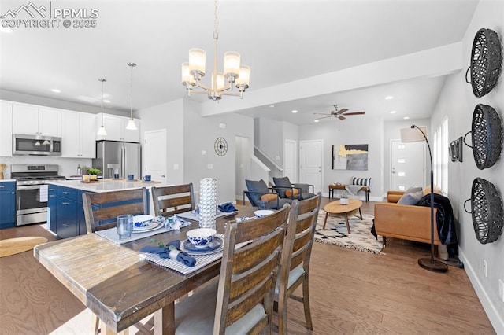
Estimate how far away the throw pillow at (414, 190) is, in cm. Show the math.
Edge pixels: (404, 191), (422, 190)
Physical size ≈ 35.3 cm
Size in the image = √((422 − 404)² + (191 − 190)²) = 18 px
Focal length ≈ 230 px
Distance from the camera = focal length × physical size ÷ size in the image = 230 × 35.3 ÷ 18 = 451.1 cm
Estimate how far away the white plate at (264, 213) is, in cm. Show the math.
Edge pixels: (253, 212), (274, 212)
Physical size ≈ 16.7 cm
Size in the image = 274 − 253 = 21 px
Distance from the camera = focal length × physical size ÷ size in the image = 230 × 16.7 ÷ 21 = 182.9 cm
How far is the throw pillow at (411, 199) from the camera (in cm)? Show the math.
Edge pixels: (398, 200), (422, 197)
Physical size ≈ 35.7 cm
Size in the image = √((422 − 398)² + (200 − 197)²) = 24 px
Distance from the camera = focal length × physical size ÷ size in the image = 230 × 35.7 ÷ 24 = 342.1 cm
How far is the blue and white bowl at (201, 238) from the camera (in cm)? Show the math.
Edge pixels: (186, 234), (216, 233)
Physical size ≈ 16.0 cm
Size in the image = √((216 − 186)² + (234 − 233)²) = 30 px
Distance from the camera = focal length × physical size ÷ size in the image = 230 × 16.0 ÷ 30 = 122.7 cm
